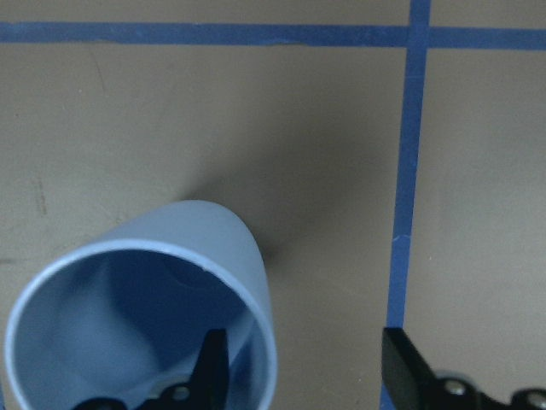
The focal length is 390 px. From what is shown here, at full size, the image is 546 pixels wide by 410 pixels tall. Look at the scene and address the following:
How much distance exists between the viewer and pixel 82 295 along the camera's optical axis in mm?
148

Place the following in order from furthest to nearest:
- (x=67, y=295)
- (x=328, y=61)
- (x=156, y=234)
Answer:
(x=328, y=61) → (x=67, y=295) → (x=156, y=234)

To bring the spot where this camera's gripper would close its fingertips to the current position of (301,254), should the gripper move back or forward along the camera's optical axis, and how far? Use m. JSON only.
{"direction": "forward", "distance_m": 0.055}

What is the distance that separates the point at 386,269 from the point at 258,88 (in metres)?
0.118

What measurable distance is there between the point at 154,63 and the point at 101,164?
58mm

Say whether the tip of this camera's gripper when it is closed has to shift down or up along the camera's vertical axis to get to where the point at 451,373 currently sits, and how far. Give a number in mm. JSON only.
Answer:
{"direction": "down", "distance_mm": 39}

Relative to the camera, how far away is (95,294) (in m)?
0.158

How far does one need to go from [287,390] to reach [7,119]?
213 millimetres

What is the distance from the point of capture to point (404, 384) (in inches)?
4.96

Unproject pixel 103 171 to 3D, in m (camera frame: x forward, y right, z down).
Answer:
(0.204, -0.090, -0.016)

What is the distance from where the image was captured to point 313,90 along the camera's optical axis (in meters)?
0.195

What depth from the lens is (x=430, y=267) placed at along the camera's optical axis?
0.217 m

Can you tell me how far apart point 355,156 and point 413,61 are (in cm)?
5.4

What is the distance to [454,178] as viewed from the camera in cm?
20.5

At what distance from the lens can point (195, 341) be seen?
186 mm

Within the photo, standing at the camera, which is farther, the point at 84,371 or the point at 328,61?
the point at 328,61

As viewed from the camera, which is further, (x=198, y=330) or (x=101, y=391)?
(x=198, y=330)

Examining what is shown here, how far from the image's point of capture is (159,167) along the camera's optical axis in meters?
0.204

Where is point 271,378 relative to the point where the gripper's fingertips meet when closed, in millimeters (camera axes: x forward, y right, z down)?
(-40, -13, -7)

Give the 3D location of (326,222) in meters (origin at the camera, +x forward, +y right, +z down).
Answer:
(0.211, 0.026, 0.011)

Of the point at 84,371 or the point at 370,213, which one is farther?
the point at 370,213

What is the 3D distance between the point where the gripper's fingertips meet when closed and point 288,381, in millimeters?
86

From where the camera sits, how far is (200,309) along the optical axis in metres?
0.208

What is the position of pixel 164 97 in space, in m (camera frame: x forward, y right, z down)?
(0.196, -0.057, -0.052)

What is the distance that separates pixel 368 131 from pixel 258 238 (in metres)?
0.081

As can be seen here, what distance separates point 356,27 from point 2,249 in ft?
0.717

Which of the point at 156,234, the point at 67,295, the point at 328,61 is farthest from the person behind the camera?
the point at 328,61
